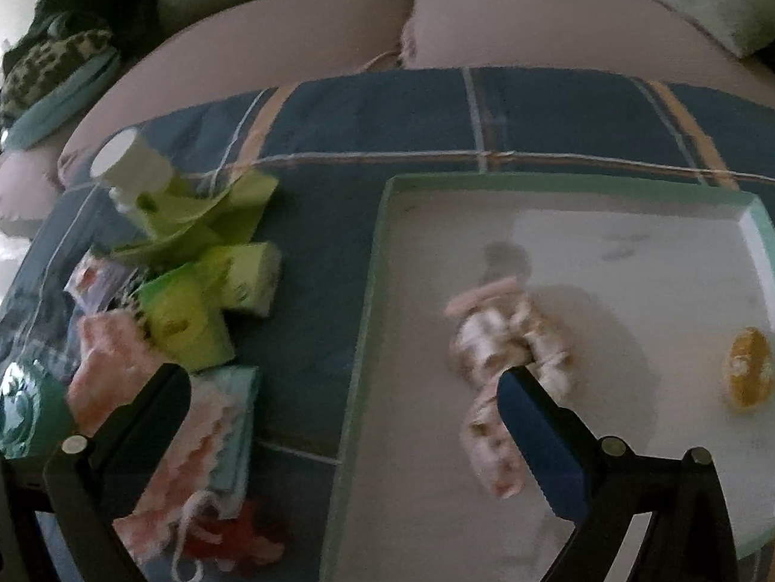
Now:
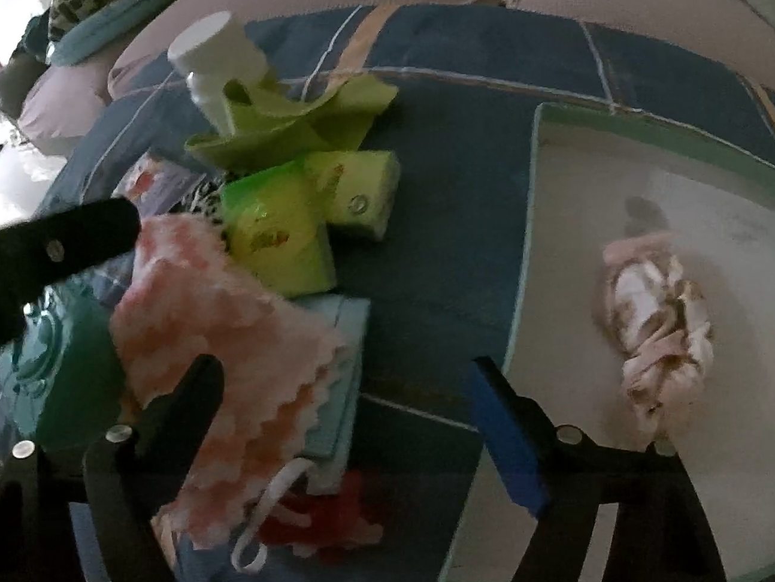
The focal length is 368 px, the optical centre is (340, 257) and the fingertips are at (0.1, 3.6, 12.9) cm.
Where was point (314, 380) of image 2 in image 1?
[212, 433]
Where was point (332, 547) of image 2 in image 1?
[244, 562]
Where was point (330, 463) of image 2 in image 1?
[231, 494]
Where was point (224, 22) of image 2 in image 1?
[131, 141]
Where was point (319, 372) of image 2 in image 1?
[215, 427]
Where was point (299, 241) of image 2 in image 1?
[197, 327]
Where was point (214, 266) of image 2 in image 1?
[135, 351]
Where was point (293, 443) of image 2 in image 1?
[201, 480]
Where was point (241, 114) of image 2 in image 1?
[152, 219]
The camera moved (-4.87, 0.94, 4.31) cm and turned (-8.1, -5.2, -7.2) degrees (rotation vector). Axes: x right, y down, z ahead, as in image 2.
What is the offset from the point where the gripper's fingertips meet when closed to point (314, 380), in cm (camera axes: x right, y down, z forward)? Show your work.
In image 1: (212, 433)
Lens distortion: too large to triangulate
Depth by eye ≈ 13.6 cm
Right of the camera ≈ -1.0 cm
Down from the camera ≈ 4.7 cm
Offset = (right, down, depth) − fingertips = (-1.0, 4.7, 13.6) − (0.1, 3.6, 12.9) = (-1.1, 1.1, 0.7) cm
Between the fingers? maybe
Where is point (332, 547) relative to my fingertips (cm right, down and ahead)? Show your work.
In image 1: (244, 562)
Lens distortion: too large to triangulate
Depth by eye ≈ 11.4 cm
Right of the camera ≈ -0.3 cm
Down from the camera ≈ 11.6 cm
Offset = (right, down, depth) − fingertips = (-0.3, 11.6, 11.4) − (0.1, 3.6, 12.9) = (-0.4, 8.0, -1.5) cm
Between the fingers? no
